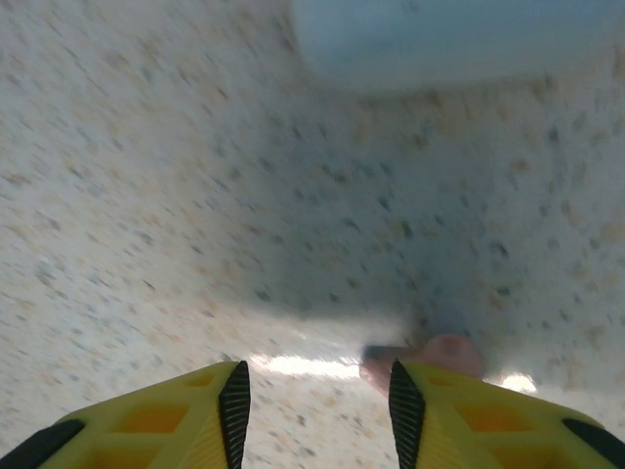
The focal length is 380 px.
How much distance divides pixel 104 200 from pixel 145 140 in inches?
1.00

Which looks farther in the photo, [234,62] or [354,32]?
[234,62]

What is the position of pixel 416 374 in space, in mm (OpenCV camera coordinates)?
(21, 28, 80)

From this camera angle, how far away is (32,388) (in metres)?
0.15

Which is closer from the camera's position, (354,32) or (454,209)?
(354,32)

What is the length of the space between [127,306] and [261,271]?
51 millimetres

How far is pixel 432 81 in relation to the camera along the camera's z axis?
72 mm

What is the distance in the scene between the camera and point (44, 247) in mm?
129

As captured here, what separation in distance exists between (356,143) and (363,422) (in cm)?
8.0

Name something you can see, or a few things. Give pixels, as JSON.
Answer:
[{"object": "salmon-pink earbud", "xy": [431, 357]}]

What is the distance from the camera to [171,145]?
10.6cm

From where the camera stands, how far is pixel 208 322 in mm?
118

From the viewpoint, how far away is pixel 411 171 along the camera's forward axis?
9.1cm

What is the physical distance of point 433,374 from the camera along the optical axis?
0.08 metres

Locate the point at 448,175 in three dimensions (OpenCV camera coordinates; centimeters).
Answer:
(3.2, -1.5, 8.9)

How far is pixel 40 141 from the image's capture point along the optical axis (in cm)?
11.8

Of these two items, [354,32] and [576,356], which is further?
[576,356]

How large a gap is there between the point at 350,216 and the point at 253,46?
0.159 ft
